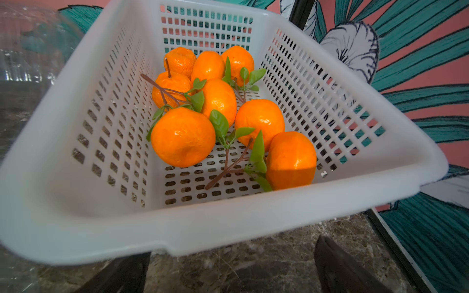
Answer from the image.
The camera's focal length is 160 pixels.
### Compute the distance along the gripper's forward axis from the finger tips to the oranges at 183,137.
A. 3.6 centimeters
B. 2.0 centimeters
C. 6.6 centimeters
C

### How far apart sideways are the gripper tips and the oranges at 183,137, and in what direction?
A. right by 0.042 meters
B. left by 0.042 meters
B

